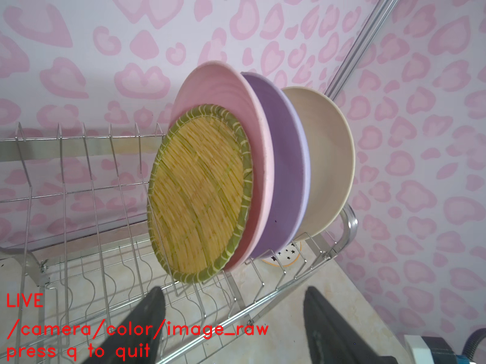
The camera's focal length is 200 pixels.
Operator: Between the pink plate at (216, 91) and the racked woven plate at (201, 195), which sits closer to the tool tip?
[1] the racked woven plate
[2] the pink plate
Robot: [1]
